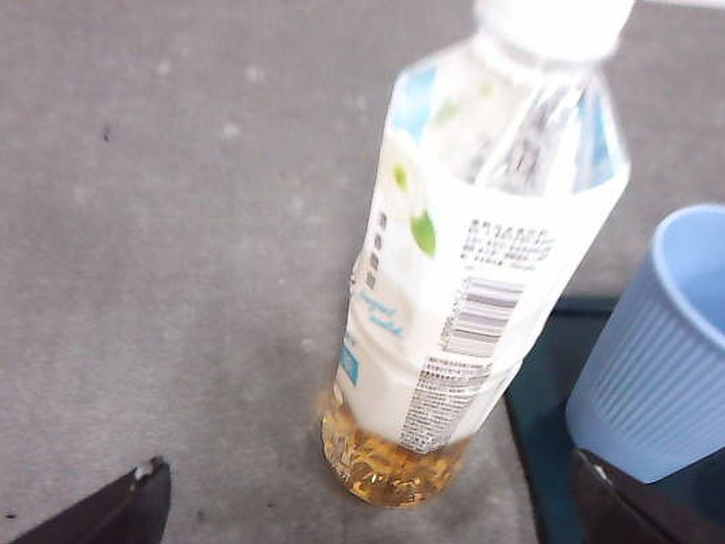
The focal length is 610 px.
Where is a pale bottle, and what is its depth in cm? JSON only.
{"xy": [478, 257], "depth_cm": 15.2}
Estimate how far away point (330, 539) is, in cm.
25.3
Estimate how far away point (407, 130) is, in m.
0.149
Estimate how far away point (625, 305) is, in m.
0.244
